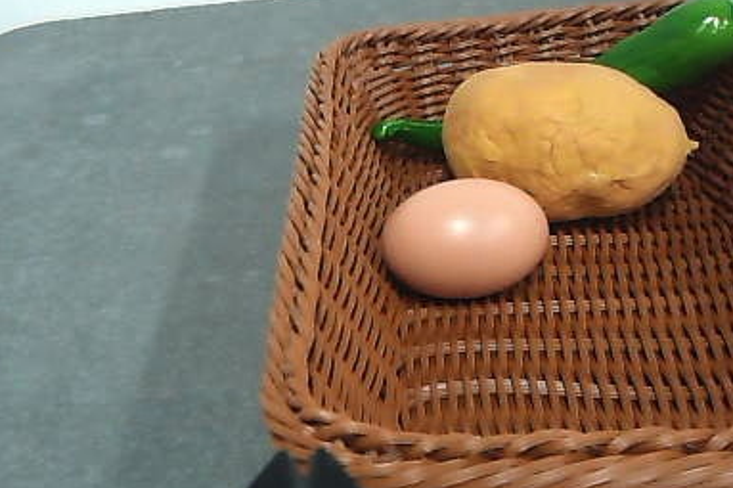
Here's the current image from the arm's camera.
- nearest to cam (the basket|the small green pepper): basket
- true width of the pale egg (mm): 60
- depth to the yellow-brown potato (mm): 321
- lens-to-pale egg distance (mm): 303
